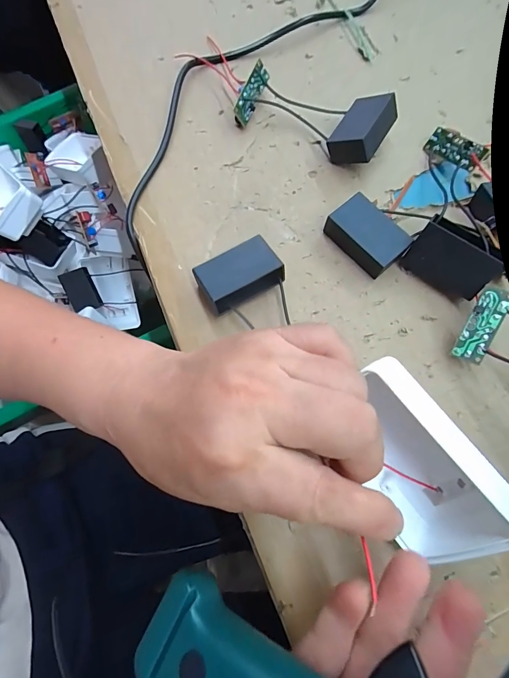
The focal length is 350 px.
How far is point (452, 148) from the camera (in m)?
0.239
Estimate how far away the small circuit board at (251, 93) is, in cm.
25.5
